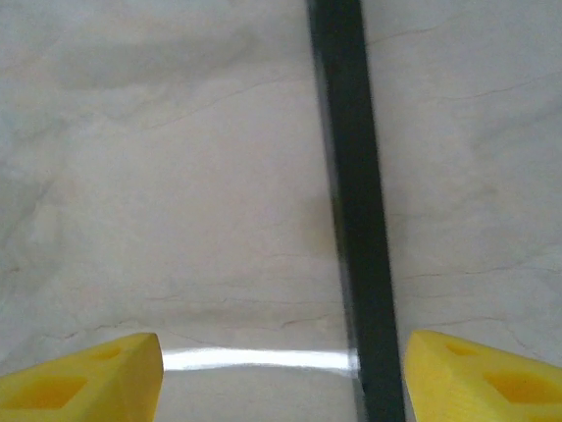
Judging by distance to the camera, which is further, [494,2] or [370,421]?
[370,421]

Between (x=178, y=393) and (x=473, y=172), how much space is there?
20.5 cm

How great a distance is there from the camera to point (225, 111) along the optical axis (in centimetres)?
20.1

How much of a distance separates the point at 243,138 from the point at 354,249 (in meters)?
0.08

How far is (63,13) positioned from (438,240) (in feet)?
0.77

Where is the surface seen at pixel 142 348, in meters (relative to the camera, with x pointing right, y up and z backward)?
(-0.030, -0.030, -0.083)

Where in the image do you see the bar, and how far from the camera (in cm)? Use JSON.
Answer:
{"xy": [353, 196], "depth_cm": 18.2}

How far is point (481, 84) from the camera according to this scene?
177 mm

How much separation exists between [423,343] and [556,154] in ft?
0.47

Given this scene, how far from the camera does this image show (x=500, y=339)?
0.19 m

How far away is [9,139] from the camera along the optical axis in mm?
226

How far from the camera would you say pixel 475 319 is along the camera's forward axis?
19.4cm

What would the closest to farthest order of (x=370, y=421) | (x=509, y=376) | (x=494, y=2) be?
(x=509, y=376), (x=494, y=2), (x=370, y=421)

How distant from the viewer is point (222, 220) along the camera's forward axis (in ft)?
0.69

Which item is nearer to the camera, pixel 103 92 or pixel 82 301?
pixel 103 92

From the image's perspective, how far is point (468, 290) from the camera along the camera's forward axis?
19.2cm

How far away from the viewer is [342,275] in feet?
0.66

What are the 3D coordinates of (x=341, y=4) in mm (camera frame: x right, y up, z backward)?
(27, 93, -171)
